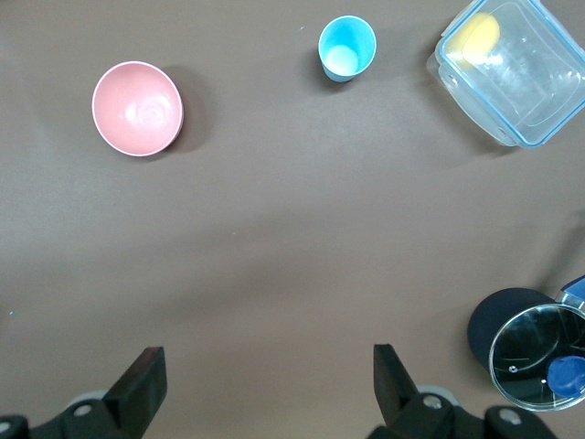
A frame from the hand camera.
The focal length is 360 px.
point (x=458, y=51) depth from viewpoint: 475 mm.
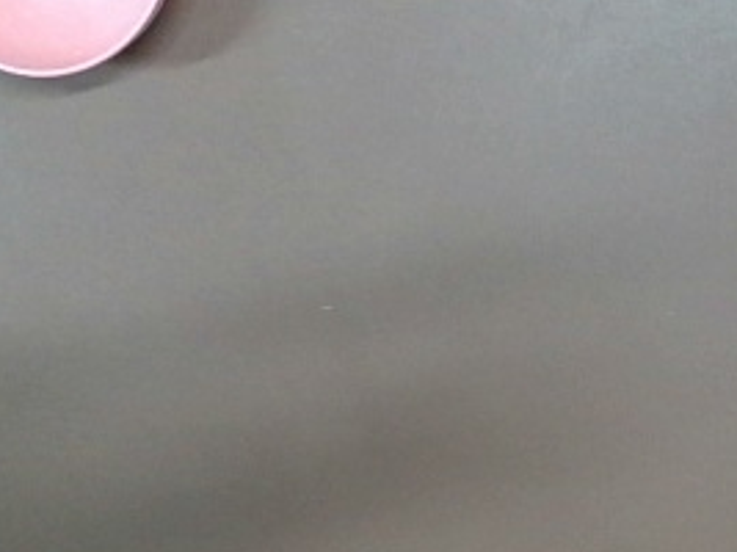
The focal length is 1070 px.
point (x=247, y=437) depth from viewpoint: 627 mm.
